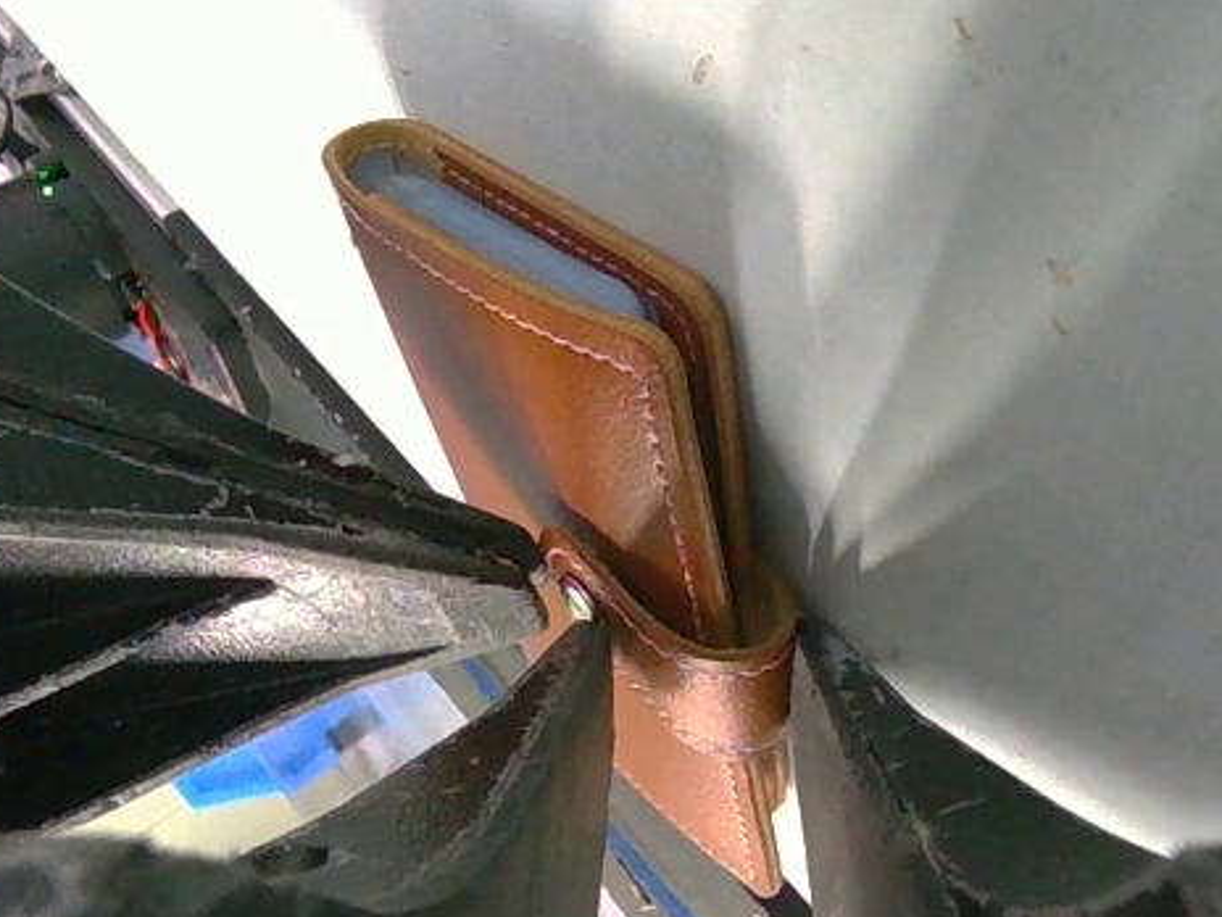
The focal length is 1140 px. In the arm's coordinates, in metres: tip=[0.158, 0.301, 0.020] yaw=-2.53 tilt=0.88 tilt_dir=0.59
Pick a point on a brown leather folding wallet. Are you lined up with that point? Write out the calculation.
Brown leather folding wallet: at (562, 333)
Going straight down, the gripper lands at: (703, 638)
Gap right in the picture ~ -0.018 m
Gap up in the picture ~ 0.042 m
Picture right, in the arm's axes = (cos(yaw), sin(yaw)) = (cos(-2.53), sin(-2.53)) = (-0.819, -0.574)
Picture up, in the arm's axes = (-sin(yaw), cos(yaw)) = (0.574, -0.819)
Move = gap right * picture right + gap up * picture up = -0.018 * (-0.819, -0.574) + 0.042 * (0.574, -0.819) = (0.039, -0.024) m
Goal = tip + move = (0.158, 0.301) + (0.039, -0.024) = (0.197, 0.277) m
Length of the move = sqrt(0.039**2 + (-0.024)**2) = 0.046 m
Lined up (within 0.02 m)? 0.046 >= 0.02, so no
